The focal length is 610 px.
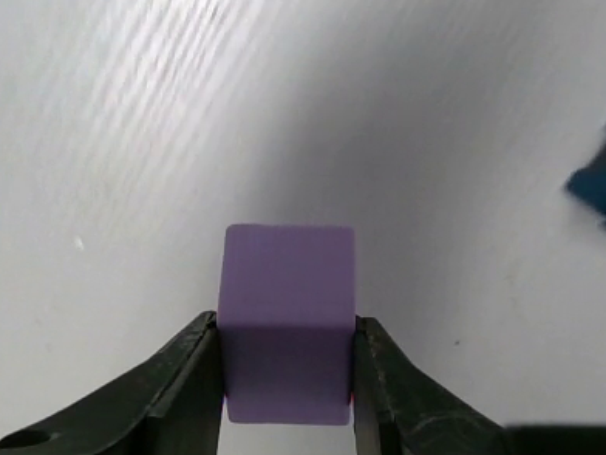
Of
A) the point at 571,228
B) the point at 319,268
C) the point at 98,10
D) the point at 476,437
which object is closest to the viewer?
the point at 476,437

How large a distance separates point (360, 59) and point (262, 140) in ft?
0.135

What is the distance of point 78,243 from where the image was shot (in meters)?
0.215

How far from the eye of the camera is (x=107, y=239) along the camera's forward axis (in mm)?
215

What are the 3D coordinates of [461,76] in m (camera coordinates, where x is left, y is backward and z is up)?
(-0.052, -0.200, 0.049)

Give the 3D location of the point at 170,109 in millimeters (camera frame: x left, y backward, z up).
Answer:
(43, -201, 38)

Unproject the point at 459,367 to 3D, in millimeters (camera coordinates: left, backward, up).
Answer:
(-62, -234, -55)

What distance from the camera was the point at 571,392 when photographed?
0.239 metres

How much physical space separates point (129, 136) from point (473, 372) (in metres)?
0.155

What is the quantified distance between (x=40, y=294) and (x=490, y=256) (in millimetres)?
165

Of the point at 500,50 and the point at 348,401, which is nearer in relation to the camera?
the point at 348,401

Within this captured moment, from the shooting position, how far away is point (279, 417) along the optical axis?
0.146 m

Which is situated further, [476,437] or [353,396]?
[353,396]

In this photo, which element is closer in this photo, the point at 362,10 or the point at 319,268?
the point at 319,268

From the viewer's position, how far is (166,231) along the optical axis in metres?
0.214

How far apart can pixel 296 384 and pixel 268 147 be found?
92 millimetres

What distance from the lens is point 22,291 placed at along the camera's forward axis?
0.221m

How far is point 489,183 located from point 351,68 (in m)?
0.062

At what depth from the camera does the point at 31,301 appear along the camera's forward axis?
0.222 meters

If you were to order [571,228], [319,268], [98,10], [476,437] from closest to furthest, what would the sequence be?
[476,437] < [319,268] < [98,10] < [571,228]

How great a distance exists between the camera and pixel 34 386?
0.765 ft

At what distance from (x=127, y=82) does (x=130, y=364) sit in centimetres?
10.5

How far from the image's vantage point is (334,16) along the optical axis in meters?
0.193
